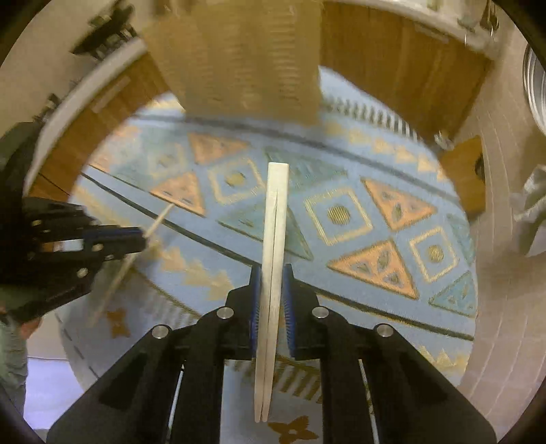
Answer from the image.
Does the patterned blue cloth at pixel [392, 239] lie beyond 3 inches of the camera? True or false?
true
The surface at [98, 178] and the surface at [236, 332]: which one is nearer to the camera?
the surface at [236, 332]
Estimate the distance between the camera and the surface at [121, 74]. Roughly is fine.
15 inches
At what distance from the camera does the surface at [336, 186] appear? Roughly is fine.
7 inches
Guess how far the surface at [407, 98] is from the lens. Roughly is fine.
27 inches
